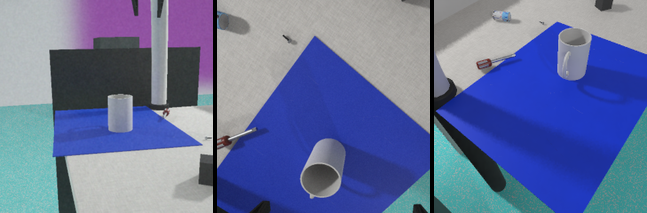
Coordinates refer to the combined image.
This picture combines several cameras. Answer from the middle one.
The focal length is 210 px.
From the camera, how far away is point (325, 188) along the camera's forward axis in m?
0.448

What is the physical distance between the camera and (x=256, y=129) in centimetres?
52.0

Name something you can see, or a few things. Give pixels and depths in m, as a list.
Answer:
- mug (323, 174): 0.497 m
- screwdriver (229, 139): 0.537 m

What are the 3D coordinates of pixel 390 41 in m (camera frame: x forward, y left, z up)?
(0.426, -0.141, 0.137)

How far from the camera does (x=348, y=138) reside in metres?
0.501

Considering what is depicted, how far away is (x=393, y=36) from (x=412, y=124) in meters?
0.203

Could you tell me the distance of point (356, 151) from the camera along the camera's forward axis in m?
0.506

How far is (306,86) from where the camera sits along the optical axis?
1.589 feet

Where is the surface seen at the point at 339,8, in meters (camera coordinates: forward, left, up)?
(0.429, -0.034, 0.199)

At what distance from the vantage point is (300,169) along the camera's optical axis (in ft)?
1.797

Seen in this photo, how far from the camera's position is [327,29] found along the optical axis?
445 mm

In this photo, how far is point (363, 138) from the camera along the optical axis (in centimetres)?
49.4
